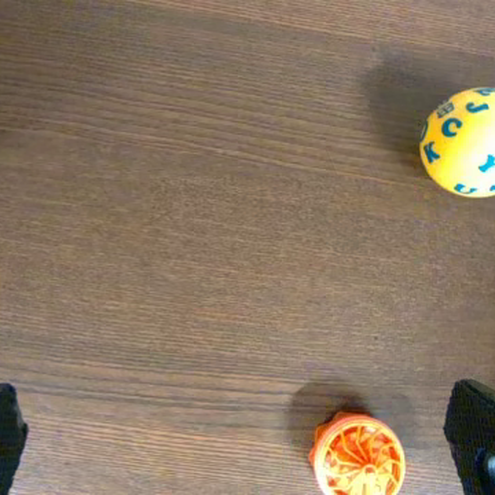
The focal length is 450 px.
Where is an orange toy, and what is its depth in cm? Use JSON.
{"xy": [358, 458], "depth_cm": 24.7}
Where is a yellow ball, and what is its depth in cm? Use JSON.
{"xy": [480, 146], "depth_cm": 24.7}
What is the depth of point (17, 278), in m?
0.28
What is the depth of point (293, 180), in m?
0.30
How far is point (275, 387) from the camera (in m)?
0.28
